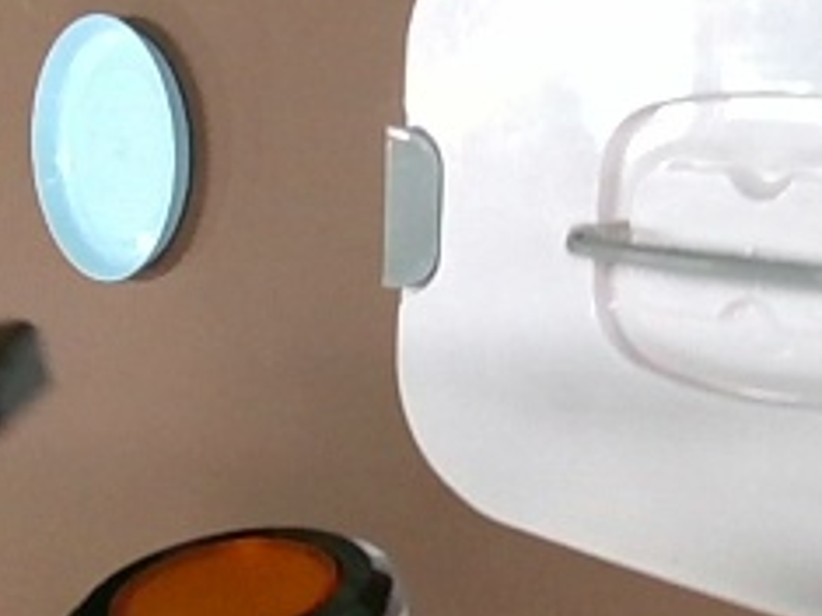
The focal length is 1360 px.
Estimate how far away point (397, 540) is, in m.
0.80
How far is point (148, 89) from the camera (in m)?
0.90
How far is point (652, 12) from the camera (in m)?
0.45
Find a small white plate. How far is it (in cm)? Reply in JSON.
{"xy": [110, 127], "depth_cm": 94.3}
